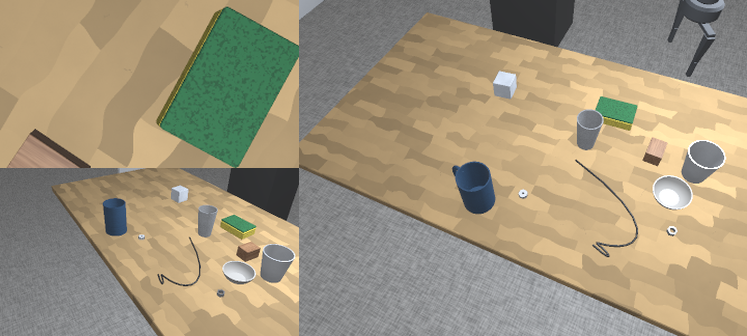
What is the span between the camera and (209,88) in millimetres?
416

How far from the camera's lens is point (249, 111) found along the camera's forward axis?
1.377 ft

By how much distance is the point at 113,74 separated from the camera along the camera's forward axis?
1.455ft

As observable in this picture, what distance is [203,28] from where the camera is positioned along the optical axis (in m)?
0.450

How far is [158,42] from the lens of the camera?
0.447m

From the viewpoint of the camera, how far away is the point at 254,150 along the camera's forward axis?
0.457 m

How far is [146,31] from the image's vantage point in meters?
0.445
